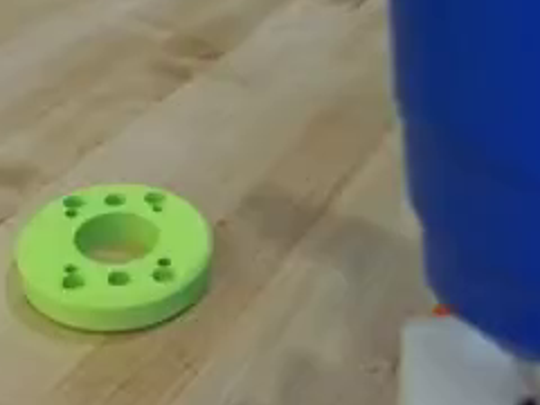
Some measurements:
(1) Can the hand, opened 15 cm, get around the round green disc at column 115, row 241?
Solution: Yes
